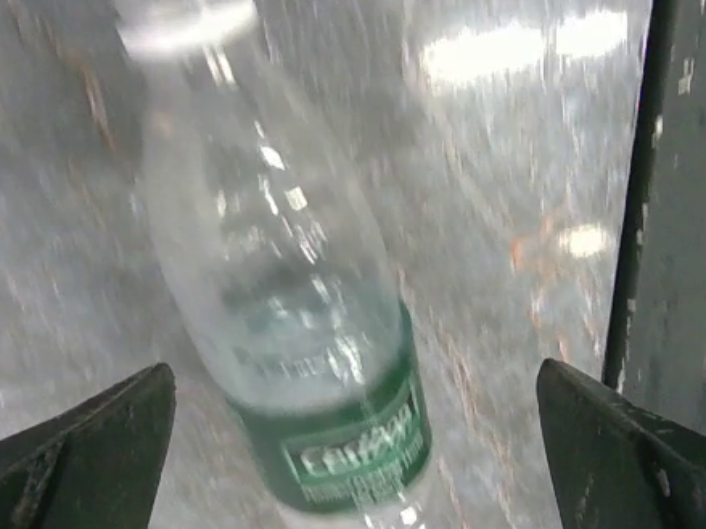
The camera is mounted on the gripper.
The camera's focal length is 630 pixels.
closest between point <201, 447> and point <439, 31>: point <439, 31>
point <187, 344> depth estimate: 0.24 meters
line length point <439, 31> to point <554, 505>: 0.26 meters
estimated depth of point <554, 505>: 0.33 meters
camera depth of point <131, 29>: 0.18 meters
